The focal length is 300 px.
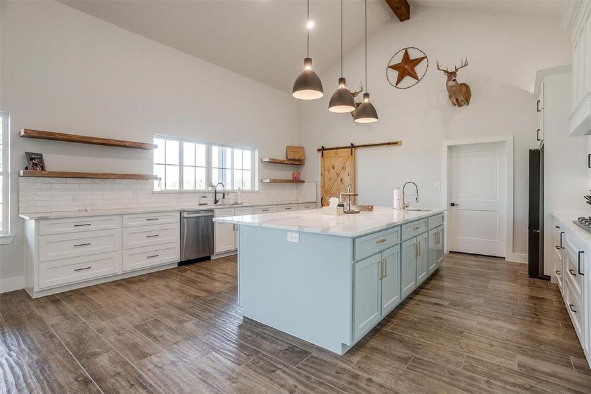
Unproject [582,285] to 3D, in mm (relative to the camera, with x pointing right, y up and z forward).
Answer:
(2014, -625, 2125)

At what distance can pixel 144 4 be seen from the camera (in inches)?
164

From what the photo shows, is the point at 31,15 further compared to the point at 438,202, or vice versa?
the point at 438,202

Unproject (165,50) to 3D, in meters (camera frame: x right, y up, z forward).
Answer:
(-2.13, 2.40, 4.96)

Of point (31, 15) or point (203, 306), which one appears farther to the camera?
point (31, 15)

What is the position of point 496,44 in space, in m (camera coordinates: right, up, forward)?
(3.28, 2.48, 4.94)

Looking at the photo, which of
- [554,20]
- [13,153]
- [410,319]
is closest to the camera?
[410,319]

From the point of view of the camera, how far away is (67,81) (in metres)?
3.95

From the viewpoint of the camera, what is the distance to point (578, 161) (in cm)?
354

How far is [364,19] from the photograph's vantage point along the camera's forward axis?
5.82 metres

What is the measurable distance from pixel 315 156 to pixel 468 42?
12.0ft

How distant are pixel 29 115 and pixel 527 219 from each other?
23.3ft

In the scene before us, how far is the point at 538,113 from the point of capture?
4387mm

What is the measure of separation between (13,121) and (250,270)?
3.39 metres

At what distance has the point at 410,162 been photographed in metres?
5.82

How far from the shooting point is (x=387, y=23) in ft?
19.9

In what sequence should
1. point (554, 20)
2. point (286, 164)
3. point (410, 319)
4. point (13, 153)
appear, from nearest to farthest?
point (410, 319)
point (13, 153)
point (554, 20)
point (286, 164)

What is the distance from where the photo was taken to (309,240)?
2.31 metres

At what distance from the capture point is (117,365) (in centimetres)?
207

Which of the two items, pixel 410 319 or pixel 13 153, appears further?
pixel 13 153

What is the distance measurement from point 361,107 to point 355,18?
3139 mm

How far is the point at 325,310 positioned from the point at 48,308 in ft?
9.28

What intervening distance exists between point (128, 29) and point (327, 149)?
429cm
